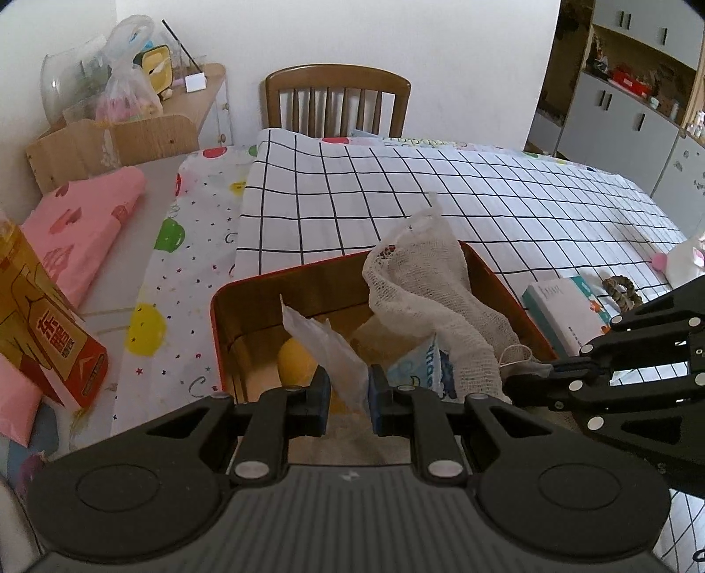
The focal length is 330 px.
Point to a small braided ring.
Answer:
(621,291)

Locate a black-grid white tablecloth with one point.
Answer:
(440, 194)

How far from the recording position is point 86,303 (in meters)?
0.243

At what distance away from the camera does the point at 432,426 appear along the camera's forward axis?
0.078m

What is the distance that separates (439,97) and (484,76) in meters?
0.218

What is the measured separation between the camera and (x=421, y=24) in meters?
0.826

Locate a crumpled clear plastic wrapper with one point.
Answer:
(326, 342)

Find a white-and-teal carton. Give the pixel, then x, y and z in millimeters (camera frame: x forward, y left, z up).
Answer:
(568,309), at (247, -195, -14)

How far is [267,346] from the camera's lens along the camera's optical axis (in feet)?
0.742

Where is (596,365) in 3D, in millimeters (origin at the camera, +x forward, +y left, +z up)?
(122, -117, -34)

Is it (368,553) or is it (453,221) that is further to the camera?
(453,221)

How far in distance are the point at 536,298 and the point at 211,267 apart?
0.965ft

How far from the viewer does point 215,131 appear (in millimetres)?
644

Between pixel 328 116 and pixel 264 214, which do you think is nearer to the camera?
pixel 264 214

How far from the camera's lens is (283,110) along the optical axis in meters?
0.953

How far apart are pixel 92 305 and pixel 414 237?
29.0 cm

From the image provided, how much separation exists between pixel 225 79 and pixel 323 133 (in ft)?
1.256

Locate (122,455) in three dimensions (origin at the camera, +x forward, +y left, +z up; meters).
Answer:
(0.053, 0.050, -0.035)

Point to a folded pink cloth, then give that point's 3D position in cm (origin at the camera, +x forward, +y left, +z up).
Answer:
(83, 229), at (28.1, 30.3, 7.3)

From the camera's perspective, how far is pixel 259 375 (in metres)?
0.215

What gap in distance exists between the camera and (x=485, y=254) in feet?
1.052

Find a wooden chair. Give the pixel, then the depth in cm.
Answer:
[338, 76], 85.6 cm
